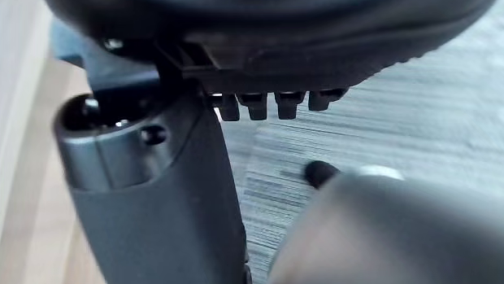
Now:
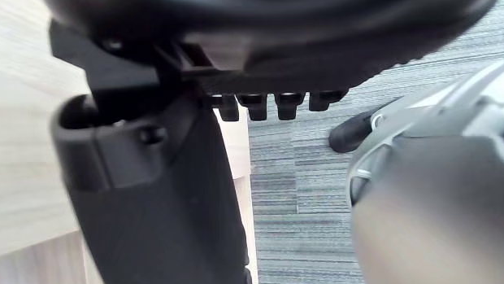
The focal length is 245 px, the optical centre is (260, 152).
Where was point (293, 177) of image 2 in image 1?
[241, 204]
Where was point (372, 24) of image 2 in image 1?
on the gripper
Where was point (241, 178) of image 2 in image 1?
hidden
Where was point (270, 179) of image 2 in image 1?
hidden
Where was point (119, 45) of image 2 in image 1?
on the gripper
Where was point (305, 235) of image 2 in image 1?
hidden
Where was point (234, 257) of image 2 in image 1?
on the gripper
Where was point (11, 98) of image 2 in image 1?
out of view
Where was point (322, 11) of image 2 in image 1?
on the gripper
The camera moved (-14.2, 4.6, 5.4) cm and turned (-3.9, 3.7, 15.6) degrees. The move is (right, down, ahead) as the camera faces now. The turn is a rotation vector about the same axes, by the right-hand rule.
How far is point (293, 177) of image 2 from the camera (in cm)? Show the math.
Same point in image 1: (241, 204)
Lens distortion: small
Corrected for the turn = (241, 204) rotated by (3.9, -3.7, -15.6) degrees = (238, 192)
Shift in x = 238 - 293 = -55 px
Pixels from centre = 238 - 260 = -22 px
Depth = (focal length * move right - pixels from centre * move ahead) / shift = (245 * (-14.2) - (-22) * 5.4) / (-55) = (-3479 - (-118.8)) / (-55) = -3360.2 / (-55) = 61.1 cm
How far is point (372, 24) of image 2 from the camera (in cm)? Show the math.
Same point in image 1: it moves with the camera, so can't triangulate
Depth: about 4.4 cm
